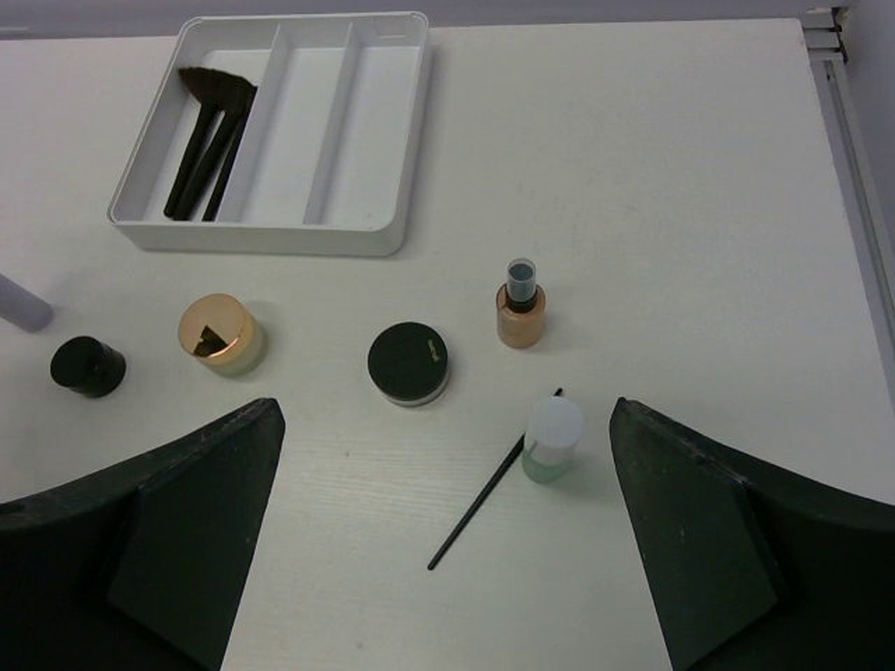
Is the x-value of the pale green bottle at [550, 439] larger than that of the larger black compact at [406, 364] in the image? yes
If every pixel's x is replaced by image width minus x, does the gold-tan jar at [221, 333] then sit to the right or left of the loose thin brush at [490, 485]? right
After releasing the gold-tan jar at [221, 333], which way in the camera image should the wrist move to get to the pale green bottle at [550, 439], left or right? right
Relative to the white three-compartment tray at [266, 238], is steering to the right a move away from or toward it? away from
